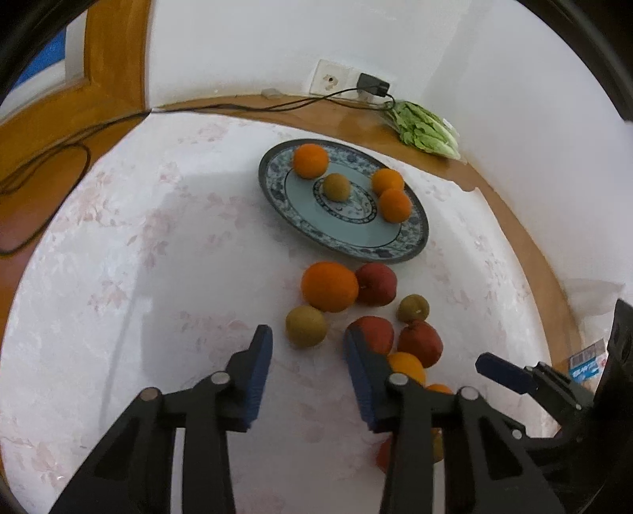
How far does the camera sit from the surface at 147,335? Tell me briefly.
The distance from the camera to the surface at 147,335 is 11.8 cm.

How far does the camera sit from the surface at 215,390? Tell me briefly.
The distance from the camera to the surface at 215,390 is 7.0 cm.

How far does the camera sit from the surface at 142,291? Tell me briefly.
The distance from the camera to the surface at 142,291 is 13.1 cm.

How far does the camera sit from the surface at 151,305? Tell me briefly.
The distance from the camera to the surface at 151,305 is 12.8 cm.

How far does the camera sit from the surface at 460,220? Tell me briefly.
The distance from the camera to the surface at 460,220 is 29.7 cm.

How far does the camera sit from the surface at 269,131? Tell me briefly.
The distance from the camera to the surface at 269,131 is 28.6 cm.

